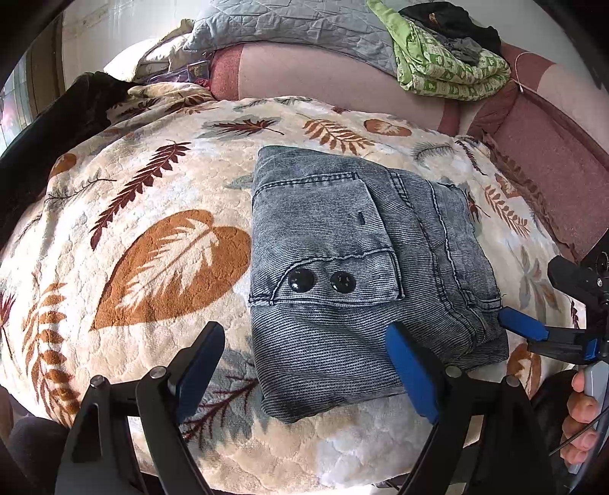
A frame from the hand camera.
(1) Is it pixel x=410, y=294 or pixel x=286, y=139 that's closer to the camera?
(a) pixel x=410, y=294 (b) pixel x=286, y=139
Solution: (a) pixel x=410, y=294
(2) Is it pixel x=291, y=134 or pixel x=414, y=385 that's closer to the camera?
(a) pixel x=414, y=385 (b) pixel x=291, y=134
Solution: (a) pixel x=414, y=385
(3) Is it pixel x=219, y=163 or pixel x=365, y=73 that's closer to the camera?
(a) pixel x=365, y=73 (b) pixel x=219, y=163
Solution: (b) pixel x=219, y=163
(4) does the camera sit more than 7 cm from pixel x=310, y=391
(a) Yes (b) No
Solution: (a) Yes
